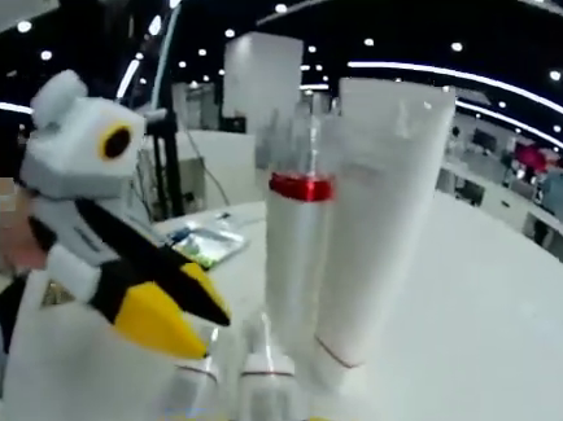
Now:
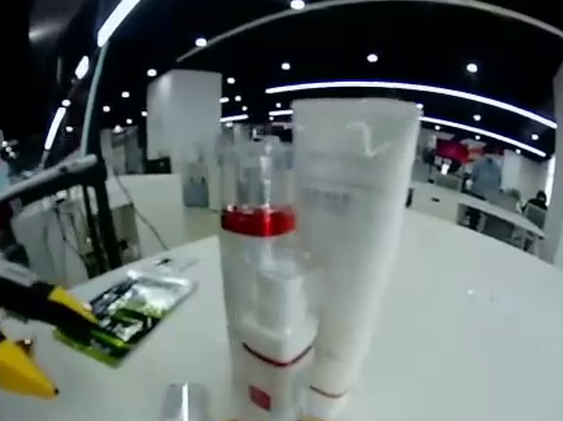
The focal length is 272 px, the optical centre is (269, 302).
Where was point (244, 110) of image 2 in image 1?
[325, 80]
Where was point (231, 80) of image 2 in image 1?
[312, 49]
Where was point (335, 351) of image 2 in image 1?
[353, 322]
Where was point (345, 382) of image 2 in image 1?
[359, 355]
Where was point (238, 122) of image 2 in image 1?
[317, 91]
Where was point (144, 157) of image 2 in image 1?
[220, 114]
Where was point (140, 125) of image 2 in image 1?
[217, 82]
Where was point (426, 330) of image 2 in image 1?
[461, 329]
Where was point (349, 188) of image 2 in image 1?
[384, 165]
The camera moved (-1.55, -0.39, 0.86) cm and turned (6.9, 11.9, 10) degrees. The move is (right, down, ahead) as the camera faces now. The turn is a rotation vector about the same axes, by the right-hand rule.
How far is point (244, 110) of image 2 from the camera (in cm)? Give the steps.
In image 1: (325, 80)
Lens distortion: too large to triangulate
Depth ≈ 449.0 cm
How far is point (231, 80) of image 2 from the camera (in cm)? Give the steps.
In image 1: (312, 49)
Lens distortion: too large to triangulate
Depth ≈ 385.7 cm
